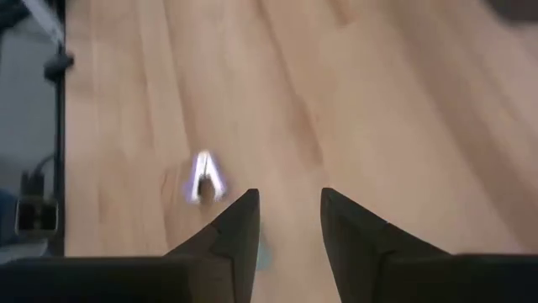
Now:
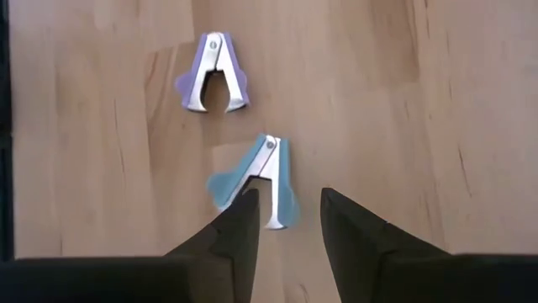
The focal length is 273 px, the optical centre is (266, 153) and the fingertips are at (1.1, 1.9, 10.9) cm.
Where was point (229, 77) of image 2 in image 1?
[214, 177]
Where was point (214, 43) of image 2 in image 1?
[203, 157]
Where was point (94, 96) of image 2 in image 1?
[125, 203]
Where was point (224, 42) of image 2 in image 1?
[209, 156]
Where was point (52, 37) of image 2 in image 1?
[95, 168]
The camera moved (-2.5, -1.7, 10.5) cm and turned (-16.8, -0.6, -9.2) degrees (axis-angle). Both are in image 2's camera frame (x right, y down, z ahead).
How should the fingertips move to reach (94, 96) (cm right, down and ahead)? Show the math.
In image 1: (125, 203)
Lens distortion: small
Corrected for the turn = (125, 203) rotated by (16.8, 0.6, 9.2) degrees = (129, 100)
Disparity in x = 129 - 94 = 35 px
Pixels from centre = 129 - 266 = -137 px
Depth = (focal length * move right - pixels from centre * move ahead) / disparity = (273 * (-2.5) - (-137) * 10.5) / 35 = (-682.5 - (-1438.5)) / 35 = 756 / 35 = 21.6 cm
Right of the camera = (x - centre x) * depth / focal length = (94 - 266) * 21.6 / 273 = -13.6 cm
Down from the camera = (y - centre y) * depth / focal length = (96 - 153) * 21.6 / 273 = -4.5 cm
From the fingertips = (right, down, depth) - fingertips = (-13.6, -4.5, 21.6) - (1.1, 1.9, 10.9) = (-14.7, -6.4, 10.7) cm
Would the fingertips close on that exact spot? no
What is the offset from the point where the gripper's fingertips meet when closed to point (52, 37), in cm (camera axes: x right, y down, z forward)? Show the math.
In image 1: (95, 168)
Lens distortion: small
Corrected for the turn = (95, 168) rotated by (16.8, 0.6, 9.2) degrees = (98, 58)
Disparity in x = 98 - 52 = 46 px
Pixels from centre = 98 - 266 = -168 px
Depth = (focal length * move right - pixels from centre * move ahead) / disparity = (273 * (-2.5) - (-168) * 10.5) / 46 = (-682.5 - (-1764)) / 46 = 1081.5 / 46 = 23.5 cm
Right of the camera ~ -18.7 cm
Down from the camera ~ -10.1 cm
From the fingertips = (right, down, depth) - fingertips = (-18.7, -10.1, 23.5) - (1.1, 1.9, 10.9) = (-19.8, -12.0, 12.6) cm
Would the fingertips close on that exact spot? no
